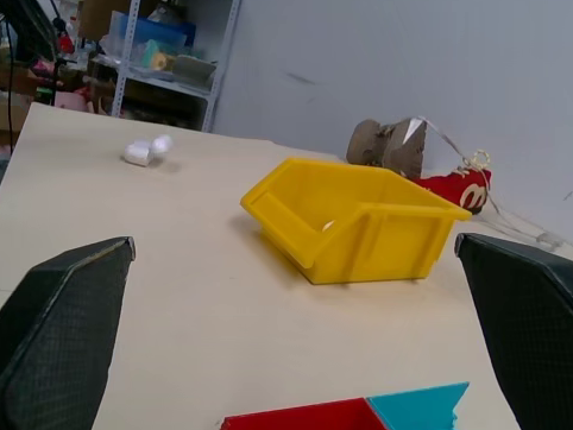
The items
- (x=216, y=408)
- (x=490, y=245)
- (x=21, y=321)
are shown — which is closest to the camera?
(x=21, y=321)

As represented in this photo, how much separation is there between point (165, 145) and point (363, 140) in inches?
16.82

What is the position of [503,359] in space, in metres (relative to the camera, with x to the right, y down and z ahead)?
(0.039, 0.026, 0.084)

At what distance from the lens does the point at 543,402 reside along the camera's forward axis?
73 mm

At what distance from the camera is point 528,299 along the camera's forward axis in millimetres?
77

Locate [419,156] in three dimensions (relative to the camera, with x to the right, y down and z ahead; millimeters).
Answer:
(217, -97, 774)

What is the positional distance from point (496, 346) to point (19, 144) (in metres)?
0.58

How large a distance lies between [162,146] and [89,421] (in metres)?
0.54

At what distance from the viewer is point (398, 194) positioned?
0.54 metres

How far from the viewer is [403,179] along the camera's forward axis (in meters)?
0.54

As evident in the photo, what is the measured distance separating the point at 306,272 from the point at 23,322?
13.77 inches

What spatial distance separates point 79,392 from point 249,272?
322 millimetres

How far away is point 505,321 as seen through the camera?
84mm

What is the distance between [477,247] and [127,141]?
0.64 meters

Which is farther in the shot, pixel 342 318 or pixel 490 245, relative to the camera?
pixel 342 318

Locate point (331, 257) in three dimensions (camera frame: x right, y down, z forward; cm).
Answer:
(3.6, 3.5, 38.6)

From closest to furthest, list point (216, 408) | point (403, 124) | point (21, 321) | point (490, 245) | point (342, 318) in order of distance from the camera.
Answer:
point (21, 321) → point (490, 245) → point (216, 408) → point (342, 318) → point (403, 124)

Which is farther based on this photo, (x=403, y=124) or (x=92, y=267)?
(x=403, y=124)

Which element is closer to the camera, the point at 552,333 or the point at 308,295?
the point at 552,333

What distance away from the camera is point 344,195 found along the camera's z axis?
1.666 feet

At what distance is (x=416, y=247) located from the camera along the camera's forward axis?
1.429 feet

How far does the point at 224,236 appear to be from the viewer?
446 millimetres

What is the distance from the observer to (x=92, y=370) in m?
0.08
